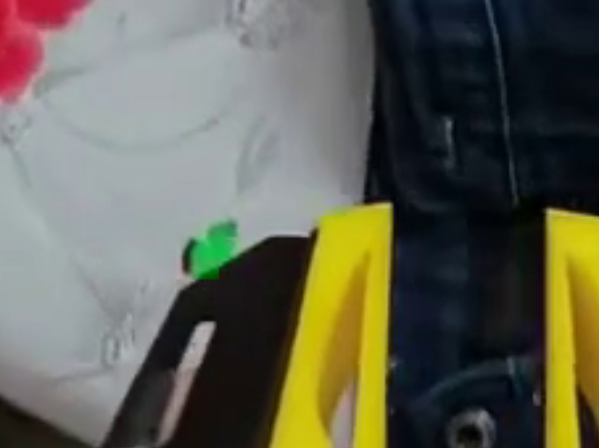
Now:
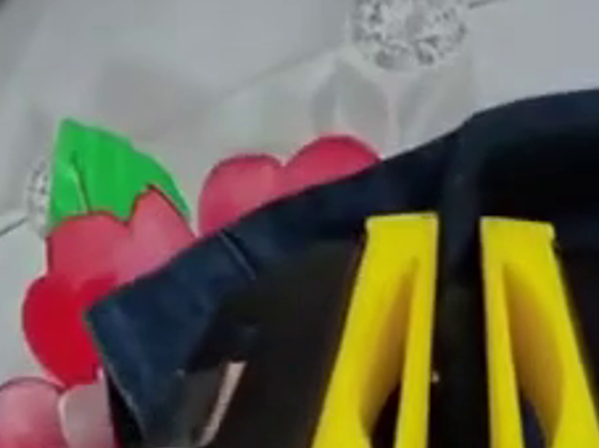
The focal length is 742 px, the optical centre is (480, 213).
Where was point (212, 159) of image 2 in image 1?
out of view
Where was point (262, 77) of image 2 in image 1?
out of view
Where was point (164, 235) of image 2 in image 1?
out of view
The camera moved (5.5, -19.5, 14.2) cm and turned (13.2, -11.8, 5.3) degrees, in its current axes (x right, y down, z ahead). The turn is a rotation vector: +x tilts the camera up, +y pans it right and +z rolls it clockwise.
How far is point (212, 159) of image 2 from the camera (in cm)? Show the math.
In image 1: out of view, so can't triangulate
Estimated depth ≈ 18.6 cm
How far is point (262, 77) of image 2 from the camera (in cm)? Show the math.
In image 1: out of view, so can't triangulate
Estimated depth ≈ 19.0 cm
